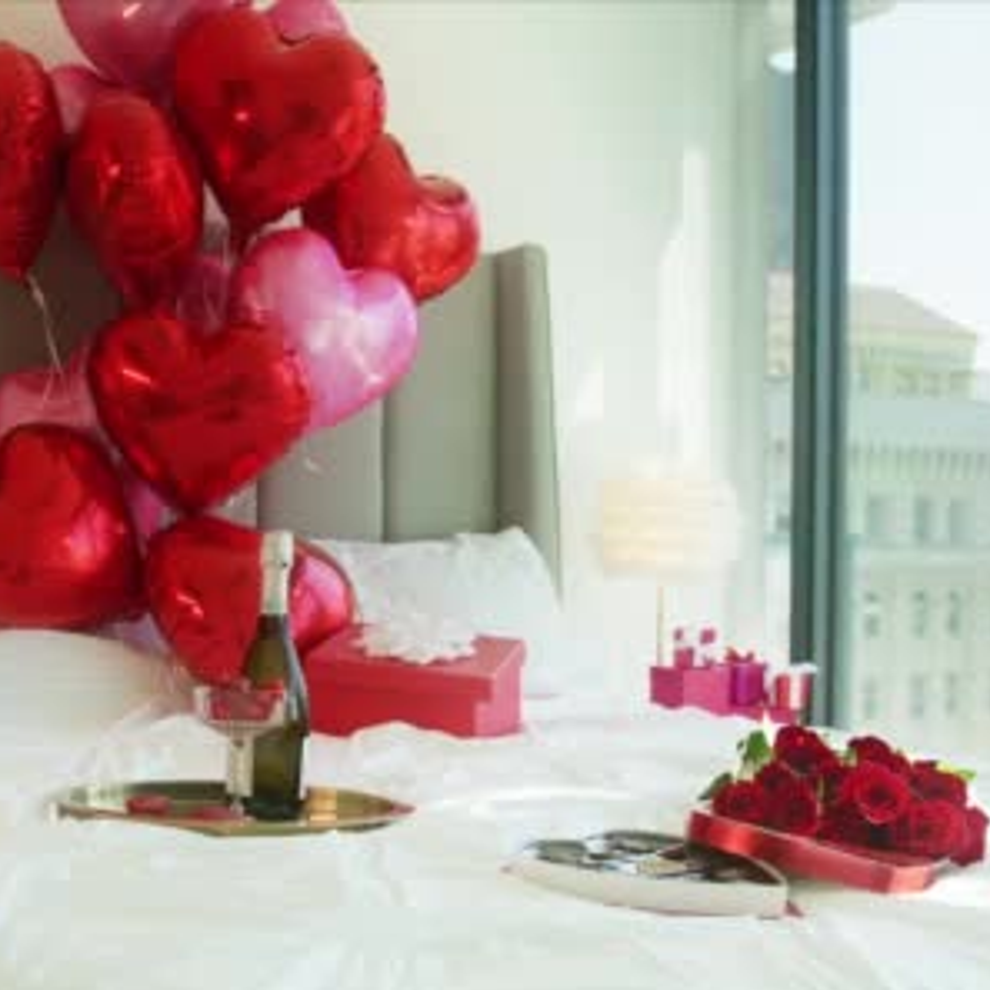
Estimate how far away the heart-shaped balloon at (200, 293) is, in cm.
234.0
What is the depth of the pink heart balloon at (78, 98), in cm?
232.0
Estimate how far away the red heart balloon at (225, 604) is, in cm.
211.7
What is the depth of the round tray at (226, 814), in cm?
149.2
